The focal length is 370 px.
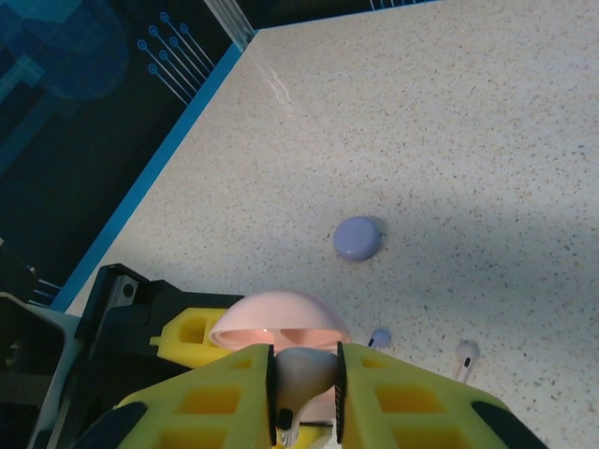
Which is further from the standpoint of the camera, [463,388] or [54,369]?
[54,369]

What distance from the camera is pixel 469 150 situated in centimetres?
38.8

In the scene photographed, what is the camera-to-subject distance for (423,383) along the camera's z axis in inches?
2.72

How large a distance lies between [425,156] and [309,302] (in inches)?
13.39

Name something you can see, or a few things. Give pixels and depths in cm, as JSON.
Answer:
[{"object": "round lilac case", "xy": [357, 238], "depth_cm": 37.7}]

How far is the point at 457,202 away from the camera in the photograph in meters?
0.365

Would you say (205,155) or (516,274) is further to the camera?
(205,155)

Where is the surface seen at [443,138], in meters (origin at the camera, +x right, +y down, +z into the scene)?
(0.160, -0.101, 0.411)

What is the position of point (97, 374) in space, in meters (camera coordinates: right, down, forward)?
(-0.076, 0.055, 0.135)

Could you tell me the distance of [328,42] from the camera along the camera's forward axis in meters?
0.622

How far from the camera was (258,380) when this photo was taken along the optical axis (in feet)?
0.232

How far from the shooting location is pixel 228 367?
77 mm

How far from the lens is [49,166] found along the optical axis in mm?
603

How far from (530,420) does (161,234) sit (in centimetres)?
51.0

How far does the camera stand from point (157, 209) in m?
0.613

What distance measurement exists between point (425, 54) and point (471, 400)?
52.6cm

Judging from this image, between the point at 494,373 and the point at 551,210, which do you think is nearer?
the point at 494,373

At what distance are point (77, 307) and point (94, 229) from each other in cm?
15.9
